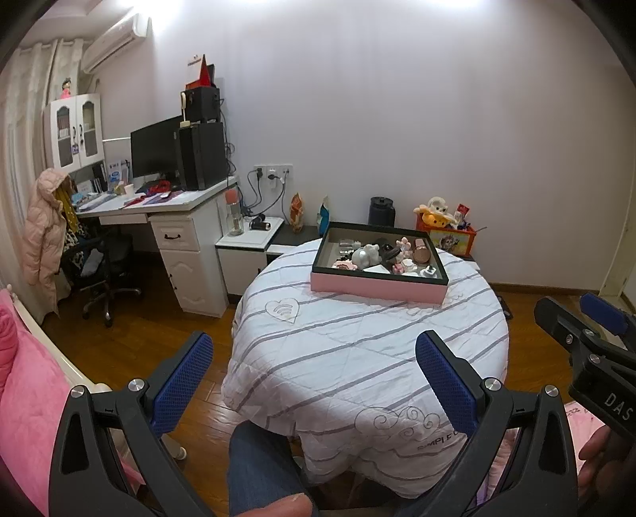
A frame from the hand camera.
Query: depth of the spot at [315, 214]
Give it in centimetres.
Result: Somewhere near 153.2 cm.
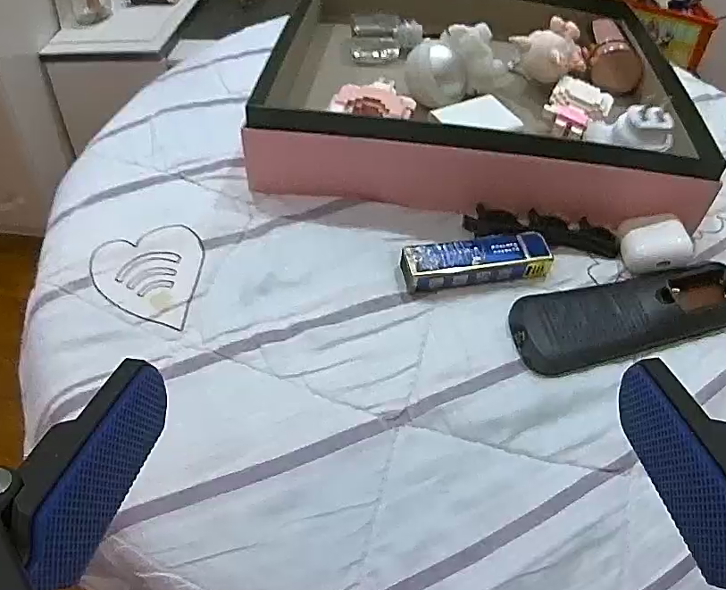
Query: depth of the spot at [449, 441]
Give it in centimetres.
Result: Somewhere near 23.1 cm.
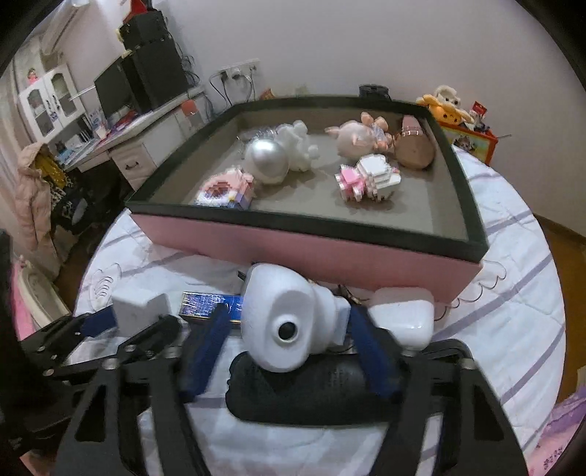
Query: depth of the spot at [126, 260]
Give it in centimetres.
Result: Somewhere near 20.4 cm.
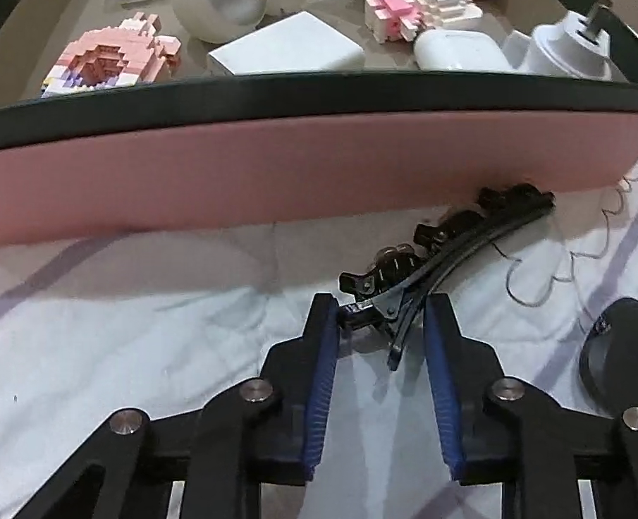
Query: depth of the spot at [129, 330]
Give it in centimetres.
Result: Somewhere near 12.2 cm.
